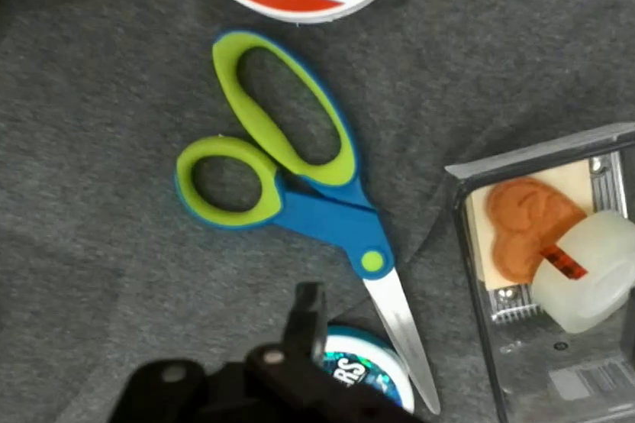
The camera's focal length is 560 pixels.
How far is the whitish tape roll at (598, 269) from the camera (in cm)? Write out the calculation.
True size: about 5.3 cm
Edge pixels: (551, 317), (633, 224)
Size in the image = sqrt((633 - 551)^2 + (317 - 224)^2) = 124 px
Depth = focal length * true size / size in the image = 560 * 5.3 / 124 = 23.9 cm
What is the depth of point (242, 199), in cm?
26.5
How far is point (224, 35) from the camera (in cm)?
23.1
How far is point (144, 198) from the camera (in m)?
0.263
